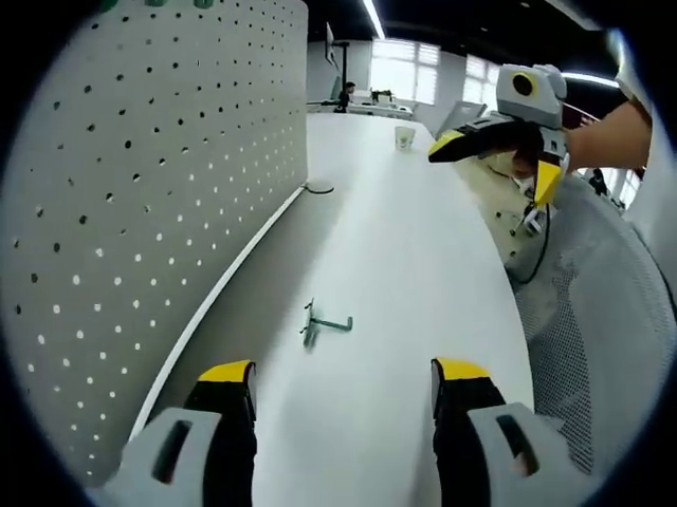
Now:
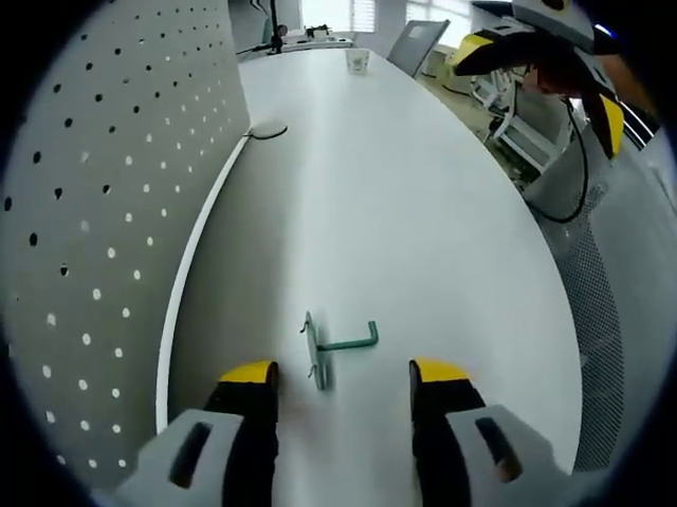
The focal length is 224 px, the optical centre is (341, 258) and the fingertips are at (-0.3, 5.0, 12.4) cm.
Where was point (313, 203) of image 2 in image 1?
[337, 246]
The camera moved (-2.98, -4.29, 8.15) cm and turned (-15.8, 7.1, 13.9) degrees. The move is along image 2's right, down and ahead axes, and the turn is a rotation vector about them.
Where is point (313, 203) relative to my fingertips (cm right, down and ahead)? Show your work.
Same point in image 1: (337, 246)
Lens distortion: too large to triangulate
Estimated depth ≈ 19.0 cm
Right of the camera = (x − centre x) × depth ÷ focal length = (313 − 341) × 19.0 ÷ 224 = -2.4 cm
Down from the camera = (y − centre y) × depth ÷ focal length = (203 − 258) × 19.0 ÷ 224 = -4.7 cm
Offset = (right, down, depth) − fingertips = (-2.4, -4.7, 19.0) − (-0.3, 5.0, 12.4) = (-2.1, -9.7, 6.6) cm
Between the fingers? no
